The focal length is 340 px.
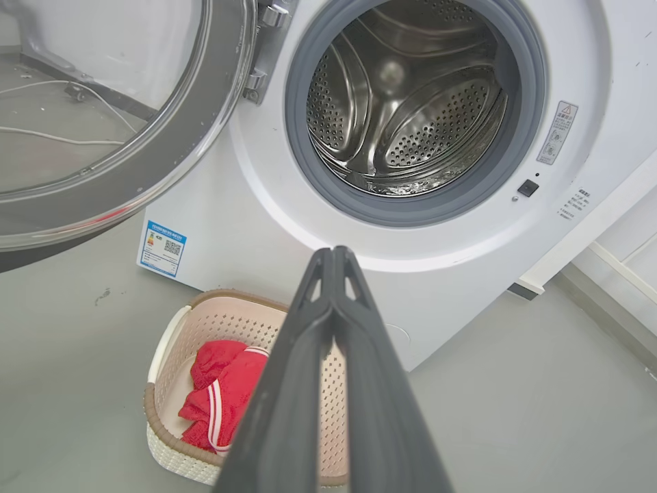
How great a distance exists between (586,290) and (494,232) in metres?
1.399

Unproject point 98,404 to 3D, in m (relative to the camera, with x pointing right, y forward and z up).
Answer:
(-0.327, 0.483, -0.224)

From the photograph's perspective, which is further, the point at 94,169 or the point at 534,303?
the point at 534,303

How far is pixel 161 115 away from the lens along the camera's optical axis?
321 mm

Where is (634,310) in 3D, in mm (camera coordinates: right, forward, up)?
(1488, 1546, -315)

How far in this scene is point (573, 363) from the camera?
1.122 metres

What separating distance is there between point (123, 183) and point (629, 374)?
5.676ft

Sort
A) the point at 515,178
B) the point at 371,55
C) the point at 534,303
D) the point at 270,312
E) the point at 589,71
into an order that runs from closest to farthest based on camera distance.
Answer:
the point at 589,71 < the point at 515,178 < the point at 270,312 < the point at 371,55 < the point at 534,303

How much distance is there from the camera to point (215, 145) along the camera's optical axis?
480 mm

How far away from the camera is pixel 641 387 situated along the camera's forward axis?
3.913ft

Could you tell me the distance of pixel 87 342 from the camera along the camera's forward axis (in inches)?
21.11

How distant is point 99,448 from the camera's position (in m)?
0.449

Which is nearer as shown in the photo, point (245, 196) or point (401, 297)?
point (245, 196)

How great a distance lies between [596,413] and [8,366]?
4.580 ft

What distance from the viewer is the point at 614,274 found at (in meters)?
1.592

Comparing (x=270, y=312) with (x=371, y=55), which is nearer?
(x=270, y=312)

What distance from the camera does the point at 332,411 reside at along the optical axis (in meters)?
0.544

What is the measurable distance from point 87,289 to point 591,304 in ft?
6.153

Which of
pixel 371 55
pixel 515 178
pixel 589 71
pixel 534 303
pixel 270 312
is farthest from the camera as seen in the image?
pixel 534 303

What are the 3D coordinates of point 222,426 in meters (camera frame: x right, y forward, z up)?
(-0.142, 0.459, -0.243)

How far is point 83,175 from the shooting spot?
302mm

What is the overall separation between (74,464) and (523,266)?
697 mm

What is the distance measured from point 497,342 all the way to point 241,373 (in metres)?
0.836
